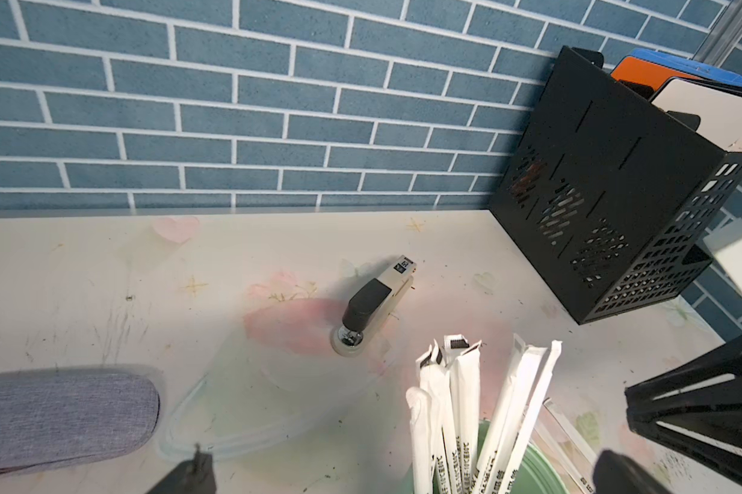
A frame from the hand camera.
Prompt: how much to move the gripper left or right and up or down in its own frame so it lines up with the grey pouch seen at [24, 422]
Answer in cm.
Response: 27.8 centimetres left; 16.1 centimetres down

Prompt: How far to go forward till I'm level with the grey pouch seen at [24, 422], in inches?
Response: 5.7 inches

